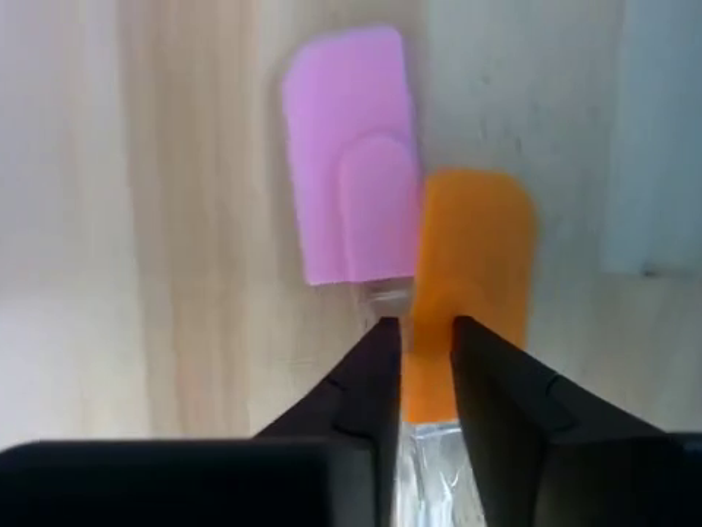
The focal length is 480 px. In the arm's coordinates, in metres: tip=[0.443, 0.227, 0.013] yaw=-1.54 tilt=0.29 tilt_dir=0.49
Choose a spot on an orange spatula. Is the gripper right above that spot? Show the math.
Orange spatula: pixel (467, 278)
Spot straight below the gripper: (435, 342)
Gap right in the picture ≈ 0.006 m
Gap up in the picture ≈ 0.015 m
Picture right, in the arm's axes = (cos(yaw), sin(yaw)) = (cos(-1.54), sin(-1.54)) = (0.031, -1.000)
Picture up, in the arm's axes = (-sin(yaw), cos(yaw)) = (1.000, 0.031)
Move = gap right × picture right + gap up × picture up = 0.006 × (0.031, -1.000) + 0.015 × (1.000, 0.031) = (0.015, -0.006) m
New position = tip + move = (0.443, 0.227) + (0.015, -0.006) = (0.458, 0.221) m
Distance to move = √(0.015² + (-0.006)²) = 0.016 m
Lined up (within 0.02 m)? 0.016 < 0.02, so yes
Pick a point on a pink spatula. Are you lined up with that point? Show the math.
Pink spatula: pixel (350, 152)
Spot straight below the gripper: (435, 342)
Gap right in the picture ≈ -0.021 m
Gap up in the picture ≈ 0.043 m
Picture right, in the arm's axes = (cos(yaw), sin(yaw)) = (cos(-1.54), sin(-1.54)) = (0.031, -1.000)
Picture up, in the arm's axes = (-sin(yaw), cos(yaw)) = (1.000, 0.031)
Move = gap right × picture right + gap up × picture up = -0.021 × (0.031, -1.000) + 0.043 × (1.000, 0.031) = (0.042, 0.022) m
New position = tip + move = (0.443, 0.227) + (0.042, 0.022) = (0.485, 0.249) m
Distance to move = √(0.042² + 0.022²) = 0.047 m
Lined up (within 0.02 m)? 0.047 ≥ 0.02, so no
